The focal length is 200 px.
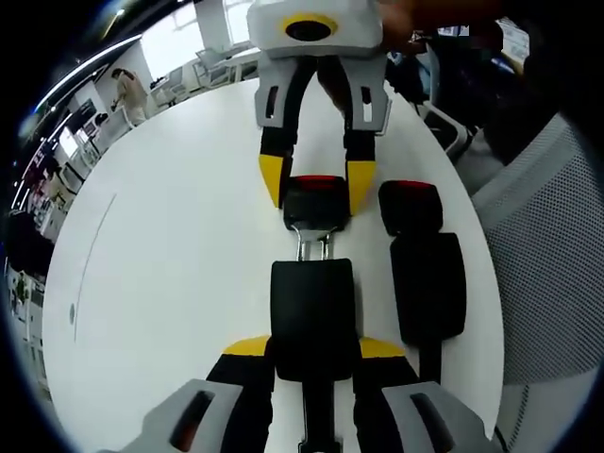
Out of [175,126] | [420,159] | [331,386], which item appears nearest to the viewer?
[331,386]

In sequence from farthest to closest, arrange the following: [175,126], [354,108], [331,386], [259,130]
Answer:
1. [175,126]
2. [259,130]
3. [354,108]
4. [331,386]

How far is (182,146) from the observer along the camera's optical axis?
0.257 metres

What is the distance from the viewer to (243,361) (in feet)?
0.241

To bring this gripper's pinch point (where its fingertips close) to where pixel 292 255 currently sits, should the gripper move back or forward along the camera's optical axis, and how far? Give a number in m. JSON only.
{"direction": "forward", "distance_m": 0.042}

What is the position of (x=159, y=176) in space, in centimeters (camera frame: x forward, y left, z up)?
(22.7, 22.7, 9.5)

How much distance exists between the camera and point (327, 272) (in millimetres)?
116

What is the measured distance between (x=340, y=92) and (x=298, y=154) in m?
0.092

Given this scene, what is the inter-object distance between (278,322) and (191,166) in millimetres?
238

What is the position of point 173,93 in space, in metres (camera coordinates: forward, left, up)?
(2.206, 2.446, 2.613)

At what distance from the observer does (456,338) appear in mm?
114

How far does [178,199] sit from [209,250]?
0.094 metres

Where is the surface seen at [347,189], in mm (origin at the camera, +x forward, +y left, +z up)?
(158, -31, 41)

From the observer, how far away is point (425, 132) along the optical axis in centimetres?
23.5

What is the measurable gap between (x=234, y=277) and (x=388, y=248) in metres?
0.127

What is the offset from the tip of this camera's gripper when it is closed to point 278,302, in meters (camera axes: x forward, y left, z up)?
(-0.005, 0.021, 0.023)

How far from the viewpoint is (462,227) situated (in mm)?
158

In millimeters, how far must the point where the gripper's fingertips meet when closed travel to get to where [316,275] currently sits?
38

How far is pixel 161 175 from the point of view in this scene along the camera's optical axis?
0.746 feet

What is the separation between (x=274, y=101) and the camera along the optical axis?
13.0 cm

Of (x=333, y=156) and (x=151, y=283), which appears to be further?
(x=333, y=156)

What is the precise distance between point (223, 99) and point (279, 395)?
1.763 feet

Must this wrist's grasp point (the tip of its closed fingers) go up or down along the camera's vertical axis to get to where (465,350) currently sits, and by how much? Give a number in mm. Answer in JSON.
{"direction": "down", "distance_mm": 32}

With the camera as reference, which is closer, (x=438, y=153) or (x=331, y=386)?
(x=331, y=386)

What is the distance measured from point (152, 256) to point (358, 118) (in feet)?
0.766

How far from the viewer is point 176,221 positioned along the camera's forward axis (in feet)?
0.600
